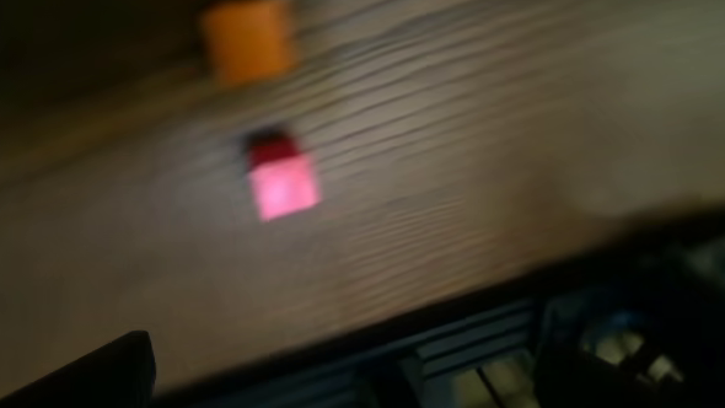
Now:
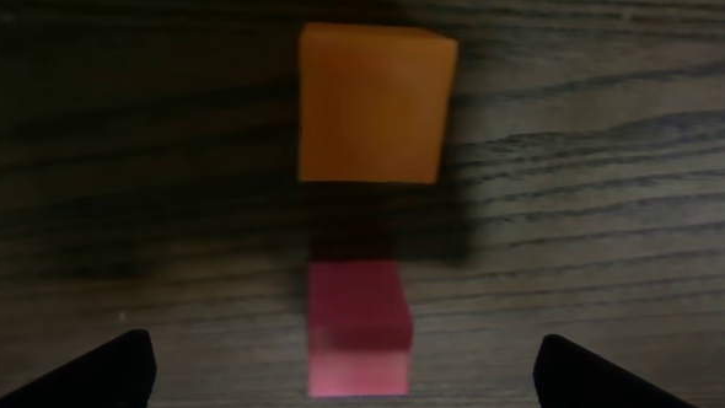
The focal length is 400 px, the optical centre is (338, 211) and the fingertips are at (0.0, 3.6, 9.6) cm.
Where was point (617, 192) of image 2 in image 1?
[410, 65]
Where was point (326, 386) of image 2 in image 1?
[269, 194]
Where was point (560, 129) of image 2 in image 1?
[362, 36]
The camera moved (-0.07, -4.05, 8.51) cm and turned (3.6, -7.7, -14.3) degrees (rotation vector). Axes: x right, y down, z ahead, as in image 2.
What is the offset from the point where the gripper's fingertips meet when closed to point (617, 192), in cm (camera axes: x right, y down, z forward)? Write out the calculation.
Same point in image 1: (410, 65)
Lens distortion: small
Without the rotation = (410, 65) rotated by (-3.6, 7.7, 14.3) degrees = (497, 117)
Parallax in x = 497 - 617 = -120 px
Pixels from centre = 497 - 338 = 159 px
Depth = (focal length × move right - pixels from centre × move ahead) / parallax = (400 × (-0.07) - 159 × 8.51) / (-120) = (-28 - 1353.09) / (-120) = -1381.09 / (-120) = 11.5 cm
Right of the camera = (x - centre x) × depth / focal length = (617 - 338) × 11.5 / 400 = 8.0 cm
Down from the camera = (y - centre y) × depth / focal length = (192 - 211) × 11.5 / 400 = -0.5 cm
From the fingertips = (right, down, depth) - fingertips = (8.0, -0.5, 11.5) - (0.0, 3.6, 9.6) = (8.0, -4.1, 1.9) cm
Would the fingertips close on that exact spot? no
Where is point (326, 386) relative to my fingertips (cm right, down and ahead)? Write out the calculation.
Same point in image 1: (269, 194)
Lens distortion: small
Without the rotation = (269, 194) rotated by (-3.6, 7.7, 14.3) degrees = (326, 209)
Parallax in y = 209 - 386 = -177 px
Pixels from centre = 209 - 211 = -2 px
Depth = (focal length × move down - pixels from centre × move ahead) / parallax = (400 × (-4.05) - (-2) × 8.51) / (-177) = (-1620 - (-17.02)) / (-177) = -1602.98 / (-177) = 9.1 cm
Right of the camera = (x - centre x) × depth / focal length = (326 - 338) × 9.1 / 400 = -0.3 cm
Down from the camera = (y - centre y) × depth / focal length = (386 - 211) × 9.1 / 400 = 4.0 cm
From the fingertips = (right, down, depth) - fingertips = (-0.3, 4.0, 9.1) - (0.0, 3.6, 9.6) = (-0.3, 0.4, -0.5) cm
Would the fingertips close on that exact spot? yes
